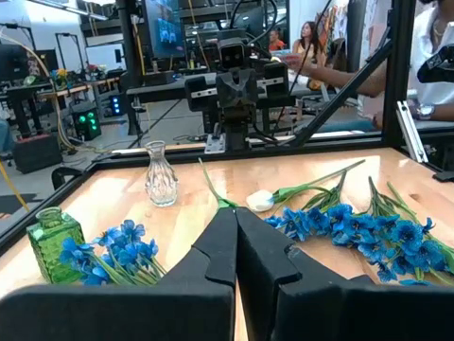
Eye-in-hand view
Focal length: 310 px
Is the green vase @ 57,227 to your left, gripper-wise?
yes
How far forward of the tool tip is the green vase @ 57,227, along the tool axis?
8.8 inches
